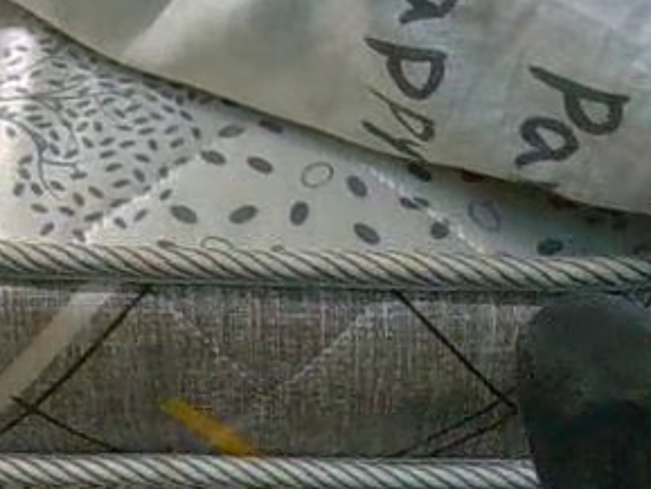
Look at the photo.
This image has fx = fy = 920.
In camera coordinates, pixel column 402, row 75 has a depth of 23.9 centimeters.
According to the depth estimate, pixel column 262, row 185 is 26.8 centimeters from the camera.
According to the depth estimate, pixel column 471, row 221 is 27.2 centimeters from the camera.
